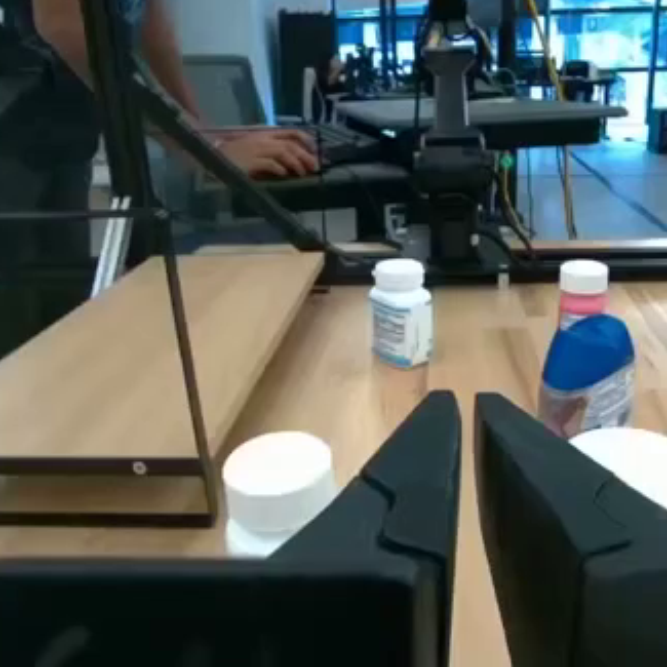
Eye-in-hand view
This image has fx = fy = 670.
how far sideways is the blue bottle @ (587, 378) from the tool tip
Right by 9.1cm.

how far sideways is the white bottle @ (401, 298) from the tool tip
Left by 1.6cm.

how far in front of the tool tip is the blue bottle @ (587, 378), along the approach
Approximately 24.2cm.

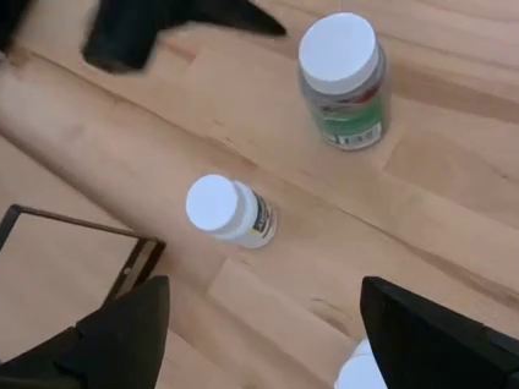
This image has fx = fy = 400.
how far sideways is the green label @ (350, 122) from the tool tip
Right by 7.9cm.

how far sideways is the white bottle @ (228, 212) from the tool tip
Left by 1.3cm.

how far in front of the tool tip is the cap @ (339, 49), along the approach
Approximately 18.7cm.

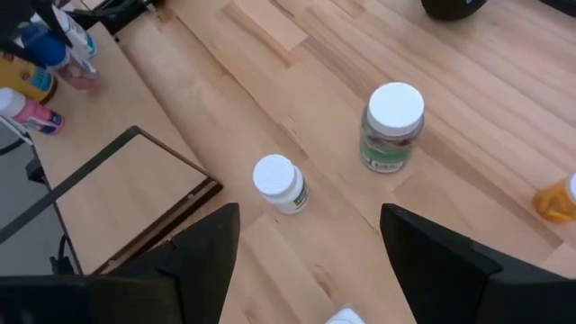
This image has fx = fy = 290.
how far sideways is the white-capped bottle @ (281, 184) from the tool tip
Left by 1.5cm.

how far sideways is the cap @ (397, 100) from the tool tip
Right by 9.4cm.

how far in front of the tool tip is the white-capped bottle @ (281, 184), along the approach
Approximately 17.4cm.

